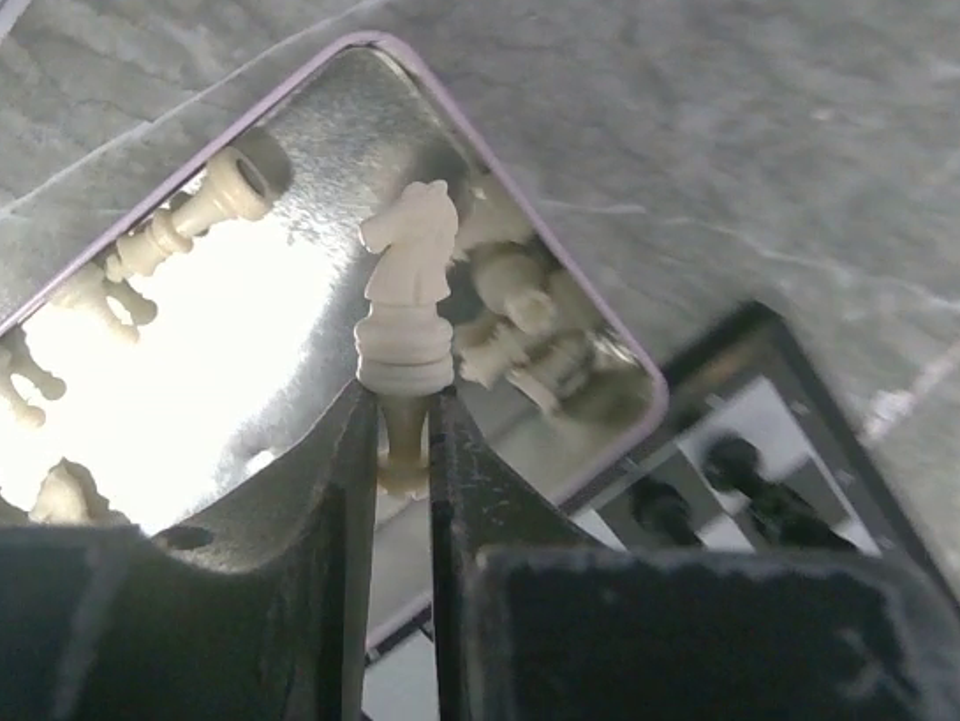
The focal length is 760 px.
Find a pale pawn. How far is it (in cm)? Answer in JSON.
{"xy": [235, 193], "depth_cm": 19.6}
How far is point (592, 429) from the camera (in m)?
0.222
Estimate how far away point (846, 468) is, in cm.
23.6
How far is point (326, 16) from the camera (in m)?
0.195
